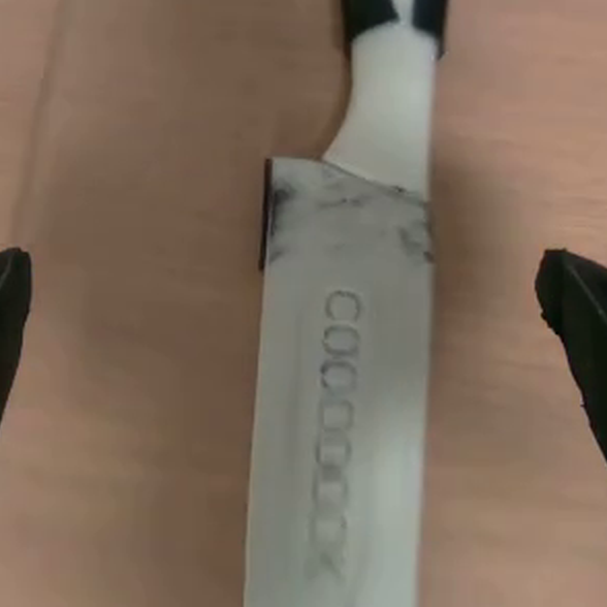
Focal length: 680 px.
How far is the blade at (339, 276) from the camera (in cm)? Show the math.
Real size ≈ 4.6 cm
Endpoints: (262, 272), (431, 281)
Size in pixels = √((431 − 262)² + (281 − 272)²) = 169 px
Depth = focal length × real size ÷ size in pixels = 680 × 4.6 ÷ 169 = 18.5 cm
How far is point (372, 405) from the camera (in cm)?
17.7
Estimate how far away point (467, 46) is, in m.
0.215
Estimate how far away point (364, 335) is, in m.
0.181
